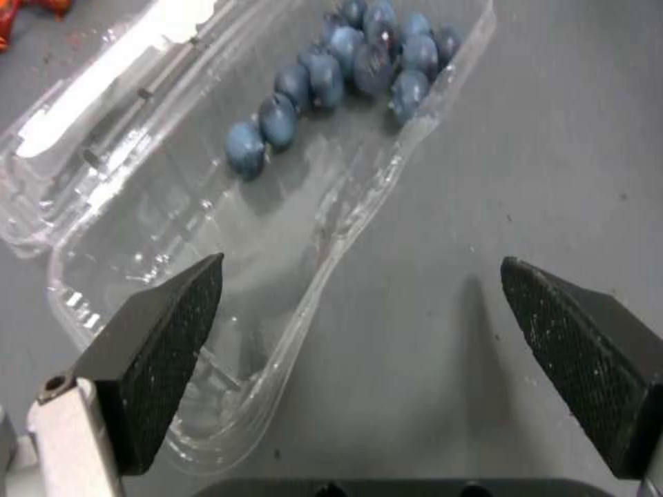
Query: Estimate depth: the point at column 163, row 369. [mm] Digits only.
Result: 80
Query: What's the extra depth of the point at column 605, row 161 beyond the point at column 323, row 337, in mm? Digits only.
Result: 27
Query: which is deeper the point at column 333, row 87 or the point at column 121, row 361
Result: point at column 333, row 87
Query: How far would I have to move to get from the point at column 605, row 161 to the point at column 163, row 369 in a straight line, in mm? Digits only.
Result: 193
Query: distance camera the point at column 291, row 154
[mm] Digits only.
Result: 171
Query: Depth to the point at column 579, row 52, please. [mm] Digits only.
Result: 190
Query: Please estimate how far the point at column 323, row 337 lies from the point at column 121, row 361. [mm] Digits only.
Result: 73
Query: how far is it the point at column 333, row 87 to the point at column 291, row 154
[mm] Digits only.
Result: 32
